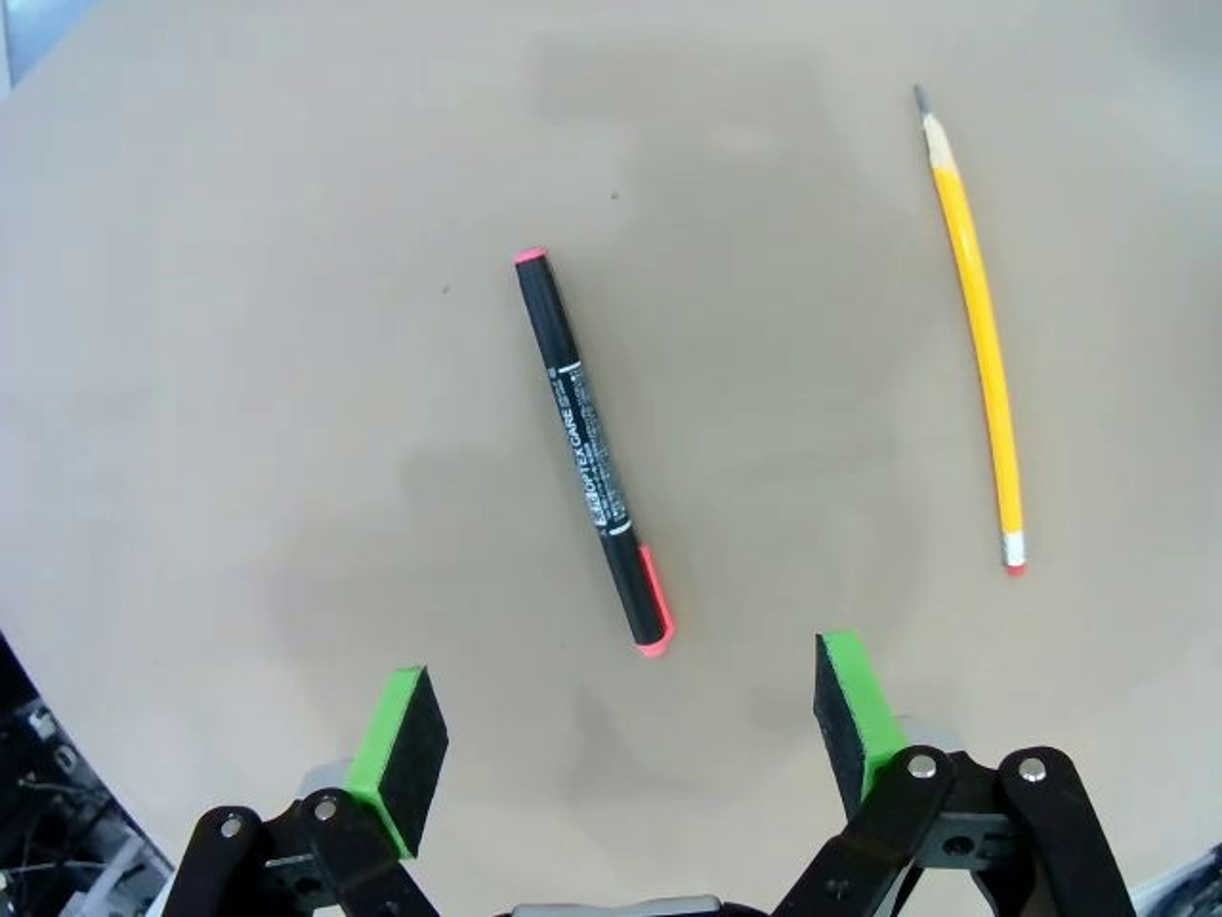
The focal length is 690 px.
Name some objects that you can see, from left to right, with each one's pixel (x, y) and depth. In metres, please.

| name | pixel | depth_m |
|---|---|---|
| black marker pen | [632, 568] | 0.216 |
| yellow pencil | [951, 191] | 0.169 |

